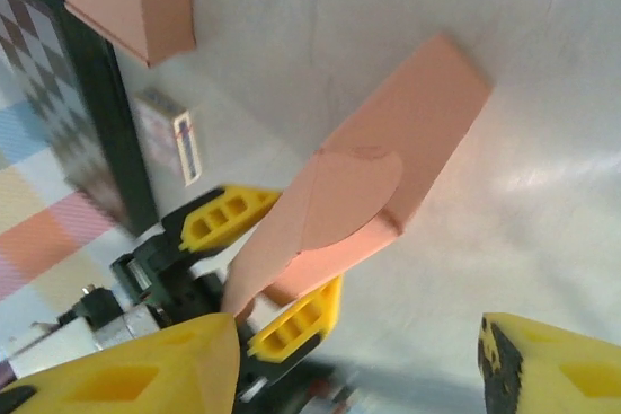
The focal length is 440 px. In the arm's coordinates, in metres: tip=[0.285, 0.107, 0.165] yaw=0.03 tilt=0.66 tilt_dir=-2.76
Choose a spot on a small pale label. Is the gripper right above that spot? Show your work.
Small pale label: pixel (173, 138)
Where the gripper would land: (565, 65)
Gap right in the image ~ -0.319 m
Gap up in the image ~ -0.154 m
Image right, in the arm's axes = (cos(yaw), sin(yaw)) = (cos(0.03), sin(0.03)) = (1.000, 0.030)
Image up, in the arm's axes = (-sin(yaw), cos(yaw)) = (-0.030, 1.000)
Move = gap right * image right + gap up * image up = -0.319 * (1.000, 0.030) + (-0.154) * (-0.030, 1.000) = (-0.314, -0.164) m
Goal = tip + move = (0.285, 0.107) + (-0.314, -0.164) = (-0.029, -0.057) m
Length of the move = sqrt((-0.314)**2 + (-0.164)**2) = 0.354 m
Lined up (within 0.02 m)? 0.354 >= 0.02, so no
